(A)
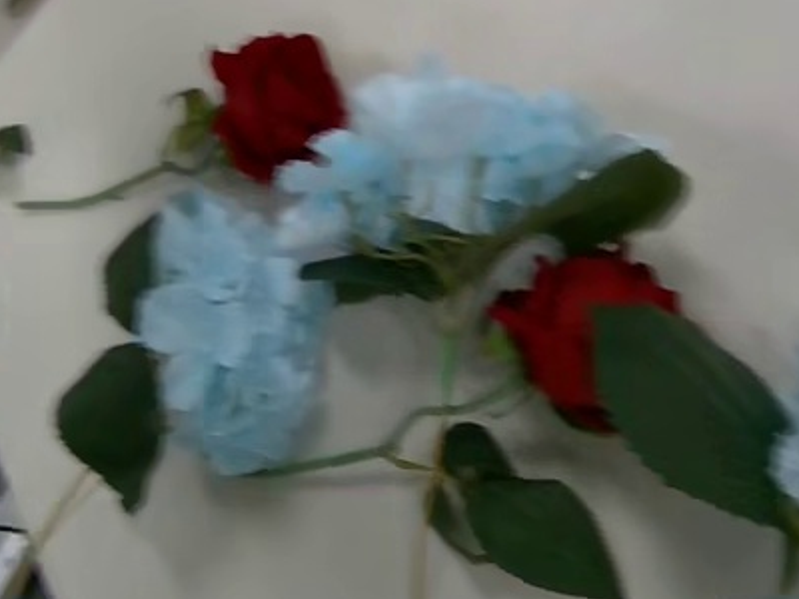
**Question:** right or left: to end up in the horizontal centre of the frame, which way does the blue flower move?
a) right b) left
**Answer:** a

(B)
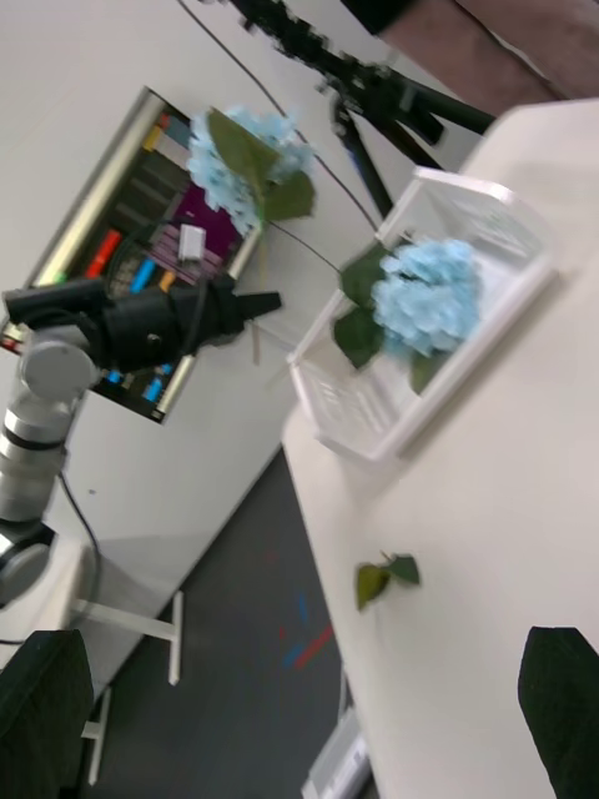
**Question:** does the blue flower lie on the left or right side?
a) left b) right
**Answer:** b

